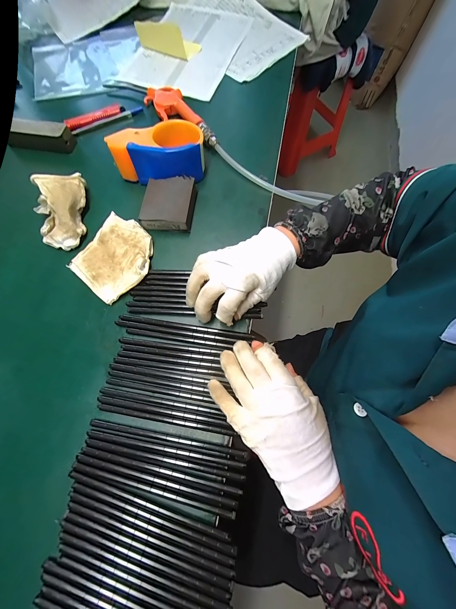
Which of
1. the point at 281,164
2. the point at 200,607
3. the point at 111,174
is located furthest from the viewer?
the point at 281,164

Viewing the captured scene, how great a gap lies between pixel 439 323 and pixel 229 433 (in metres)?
0.214

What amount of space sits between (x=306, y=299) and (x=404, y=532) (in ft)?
3.322

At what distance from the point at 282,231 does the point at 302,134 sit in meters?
1.289

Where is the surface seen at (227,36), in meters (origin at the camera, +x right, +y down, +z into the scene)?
(0.000, -0.618, 0.541)

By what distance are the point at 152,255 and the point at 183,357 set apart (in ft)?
0.496

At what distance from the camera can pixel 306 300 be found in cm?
111.0

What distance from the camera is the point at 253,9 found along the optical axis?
1.766 ft

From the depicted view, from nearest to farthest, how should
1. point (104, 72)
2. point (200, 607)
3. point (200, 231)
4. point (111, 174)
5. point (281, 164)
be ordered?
point (200, 607)
point (200, 231)
point (111, 174)
point (104, 72)
point (281, 164)

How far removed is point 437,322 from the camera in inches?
6.74

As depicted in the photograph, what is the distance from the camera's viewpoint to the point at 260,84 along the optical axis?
45.7cm

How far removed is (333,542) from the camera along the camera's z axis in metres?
0.187

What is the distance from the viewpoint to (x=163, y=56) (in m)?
0.497

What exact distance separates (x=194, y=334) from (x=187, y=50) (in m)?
0.596

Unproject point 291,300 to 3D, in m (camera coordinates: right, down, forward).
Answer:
(0.303, -0.017, 1.120)

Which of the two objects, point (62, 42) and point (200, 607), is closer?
point (200, 607)

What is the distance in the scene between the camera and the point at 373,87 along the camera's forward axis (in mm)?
1479

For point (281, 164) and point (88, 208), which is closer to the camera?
point (88, 208)

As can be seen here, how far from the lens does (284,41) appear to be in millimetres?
512

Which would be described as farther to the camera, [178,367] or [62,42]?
[62,42]

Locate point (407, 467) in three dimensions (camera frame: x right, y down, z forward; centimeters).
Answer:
(11.0, 10.0, 14.4)

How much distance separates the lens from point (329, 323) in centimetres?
113.1

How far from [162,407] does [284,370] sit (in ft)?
0.467
